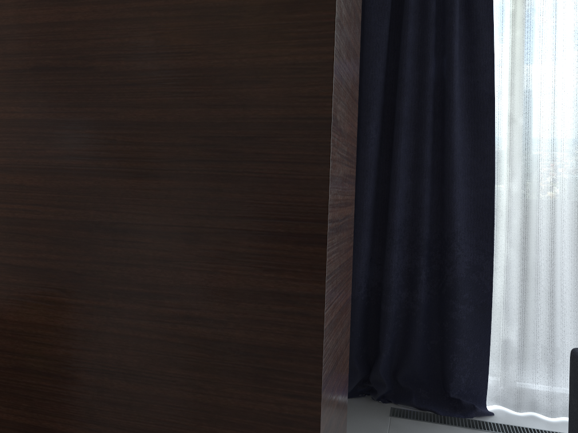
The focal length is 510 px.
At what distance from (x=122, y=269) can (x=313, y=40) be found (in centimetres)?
76

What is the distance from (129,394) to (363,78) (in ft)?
6.65

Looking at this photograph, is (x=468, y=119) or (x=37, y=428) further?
(x=468, y=119)

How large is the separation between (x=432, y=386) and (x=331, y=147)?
205 cm

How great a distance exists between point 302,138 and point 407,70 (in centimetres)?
169

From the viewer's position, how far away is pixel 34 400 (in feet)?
4.68

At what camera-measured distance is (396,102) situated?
271cm

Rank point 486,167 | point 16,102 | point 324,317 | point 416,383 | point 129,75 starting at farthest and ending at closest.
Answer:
point 416,383 > point 486,167 > point 16,102 > point 129,75 > point 324,317

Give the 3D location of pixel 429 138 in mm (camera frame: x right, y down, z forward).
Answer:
(752, -419, 2679)

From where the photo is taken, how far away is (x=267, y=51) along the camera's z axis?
3.99 ft

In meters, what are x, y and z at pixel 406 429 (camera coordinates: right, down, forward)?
(0.56, 1.00, 2.49)

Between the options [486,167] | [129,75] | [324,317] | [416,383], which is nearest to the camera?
[324,317]

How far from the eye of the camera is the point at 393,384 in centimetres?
284

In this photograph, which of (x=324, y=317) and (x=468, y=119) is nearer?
(x=324, y=317)

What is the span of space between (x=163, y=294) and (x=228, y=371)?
0.25m

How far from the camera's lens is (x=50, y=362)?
141 centimetres

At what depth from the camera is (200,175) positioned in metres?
1.28

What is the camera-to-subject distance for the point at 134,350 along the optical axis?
1341 millimetres

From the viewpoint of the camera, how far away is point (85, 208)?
1.37m

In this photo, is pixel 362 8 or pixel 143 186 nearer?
pixel 143 186

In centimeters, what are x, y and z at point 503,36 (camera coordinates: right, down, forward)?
(114, -96, 262)

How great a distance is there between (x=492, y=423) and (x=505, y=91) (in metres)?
1.69

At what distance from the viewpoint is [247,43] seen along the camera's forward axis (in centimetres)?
123
